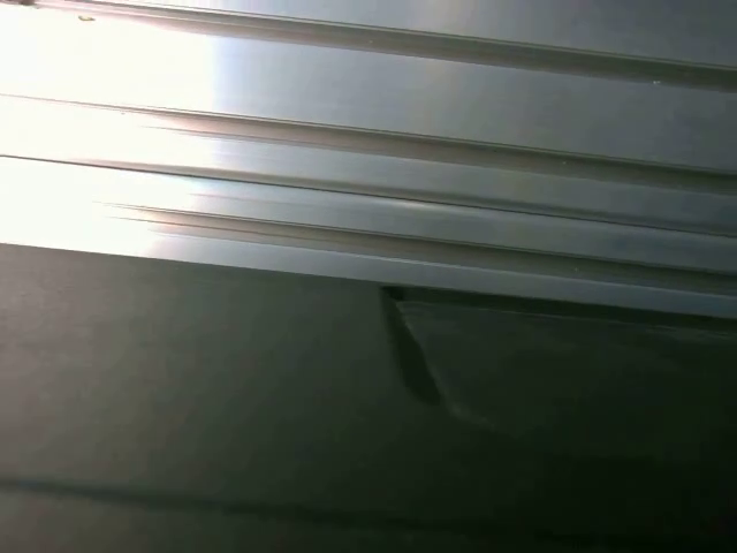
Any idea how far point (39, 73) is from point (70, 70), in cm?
1.4 centimetres.

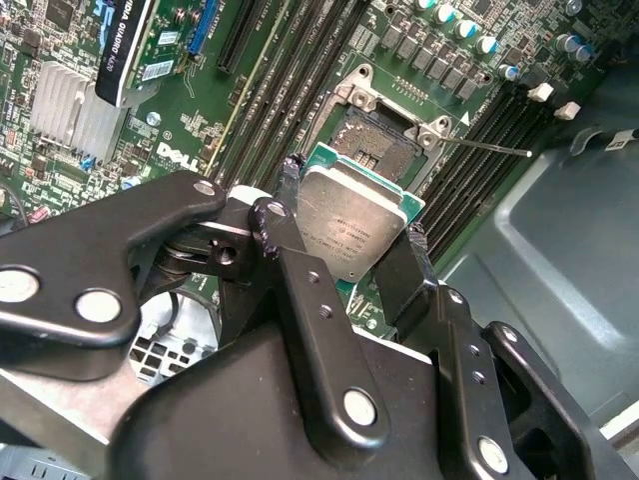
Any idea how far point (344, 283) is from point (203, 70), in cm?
14.6 centimetres.

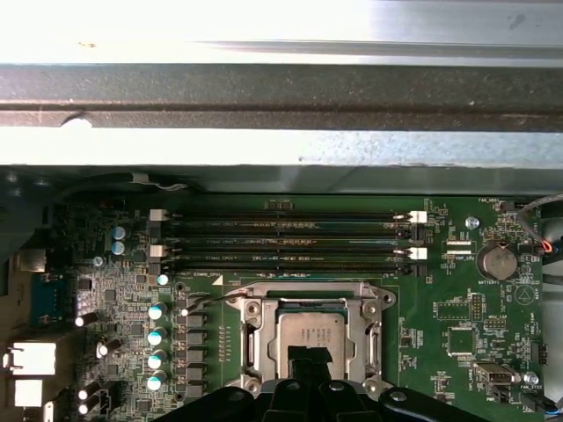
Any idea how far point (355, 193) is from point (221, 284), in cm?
9.8 centimetres.

